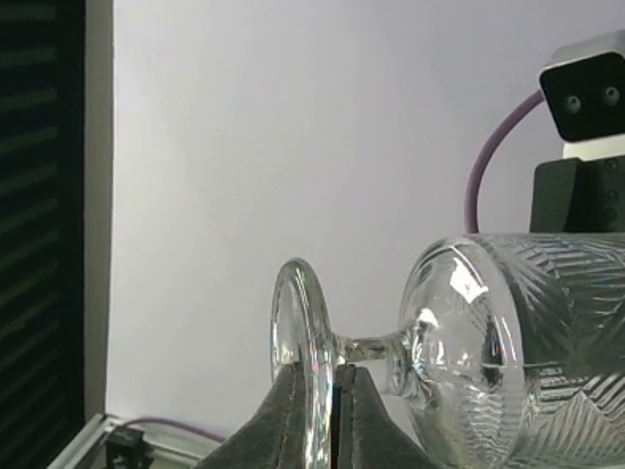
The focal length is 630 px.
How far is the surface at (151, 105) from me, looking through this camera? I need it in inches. Its depth is about 30.5 inches.
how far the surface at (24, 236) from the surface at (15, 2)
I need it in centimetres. That's roughly 105.6 centimetres.
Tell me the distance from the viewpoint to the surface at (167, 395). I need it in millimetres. Maybe 944 millimetres.
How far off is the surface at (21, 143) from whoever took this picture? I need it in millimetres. I'd estimate 2886 millimetres.
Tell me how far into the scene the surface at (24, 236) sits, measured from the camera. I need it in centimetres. Its depth is about 304.0 centimetres.
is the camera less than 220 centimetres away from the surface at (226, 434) yes
